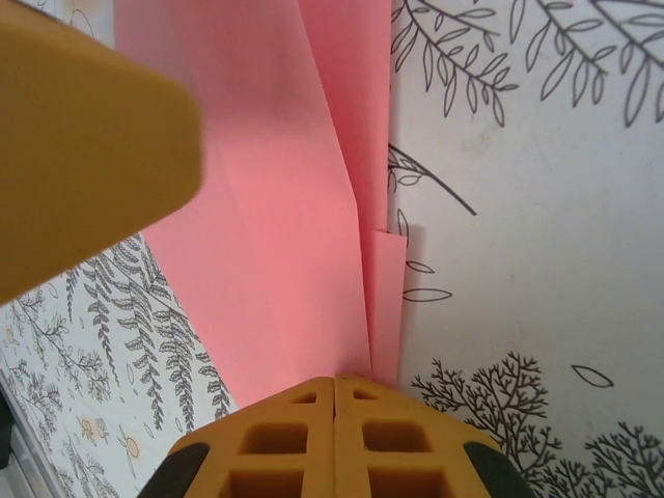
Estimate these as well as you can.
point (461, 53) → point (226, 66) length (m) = 0.058
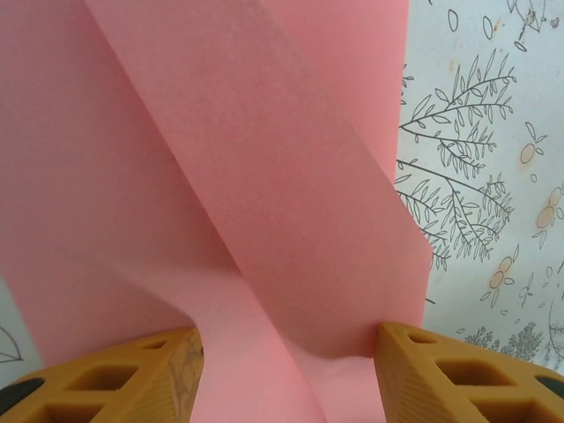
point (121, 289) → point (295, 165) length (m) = 0.049
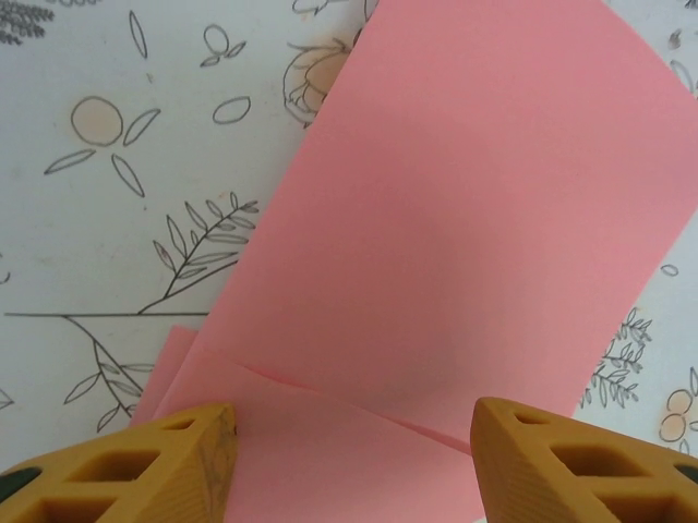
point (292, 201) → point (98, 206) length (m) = 0.039
